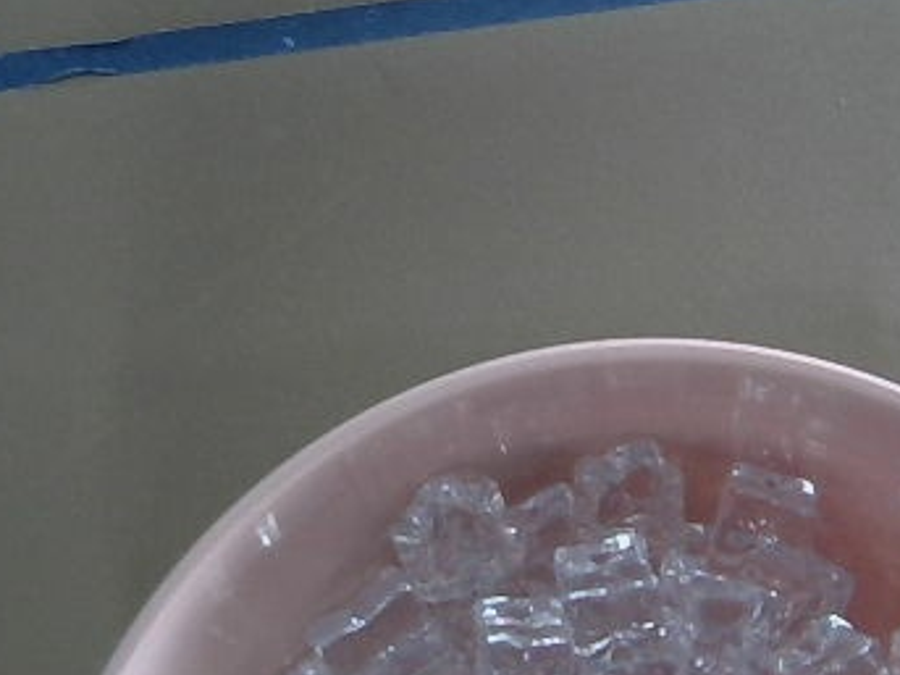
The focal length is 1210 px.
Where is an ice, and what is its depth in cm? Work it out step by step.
Location: (455, 542)
Edge pixels: (401, 557), (504, 518)
Apparent size = sqrt((504 - 401)^2 + (557 - 518)^2) = 110 px
Actual size: about 2.3 cm
Distance from the camera = focal length * actual size / apparent size = 1210 * 2.3 / 110 = 25.3 cm
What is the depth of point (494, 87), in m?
0.31
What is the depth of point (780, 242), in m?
0.30
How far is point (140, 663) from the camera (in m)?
0.20
